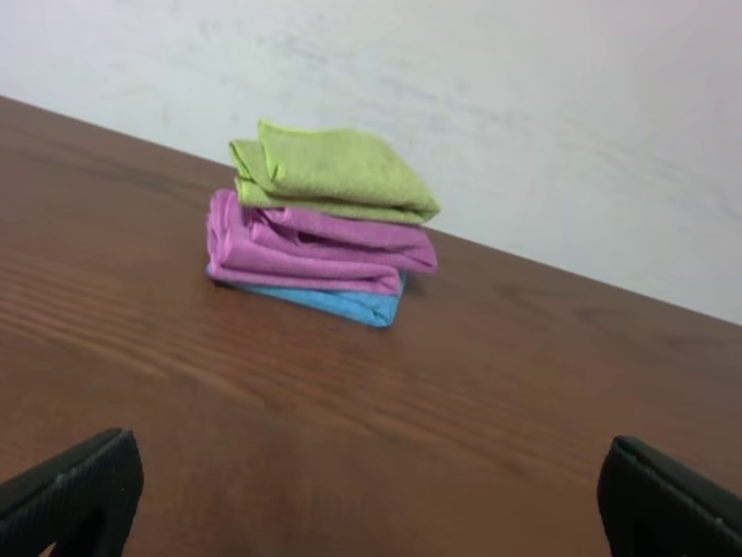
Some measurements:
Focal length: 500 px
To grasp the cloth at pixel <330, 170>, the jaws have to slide left.
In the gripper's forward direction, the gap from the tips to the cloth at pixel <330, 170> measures 0.31 m.
